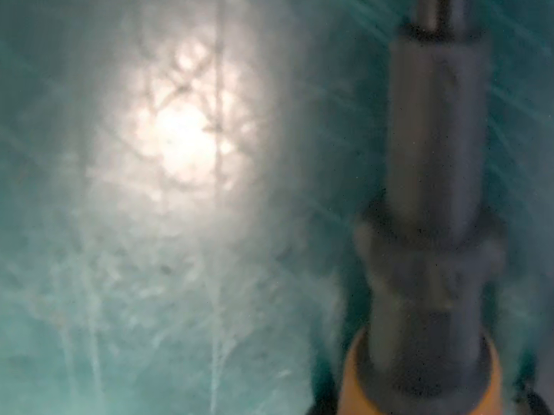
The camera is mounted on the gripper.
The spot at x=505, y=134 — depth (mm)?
58

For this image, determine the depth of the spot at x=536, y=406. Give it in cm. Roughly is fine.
8

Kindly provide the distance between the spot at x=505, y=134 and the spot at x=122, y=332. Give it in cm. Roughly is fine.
6

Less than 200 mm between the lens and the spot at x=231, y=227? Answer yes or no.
yes

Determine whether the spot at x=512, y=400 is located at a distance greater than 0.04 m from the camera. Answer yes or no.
yes

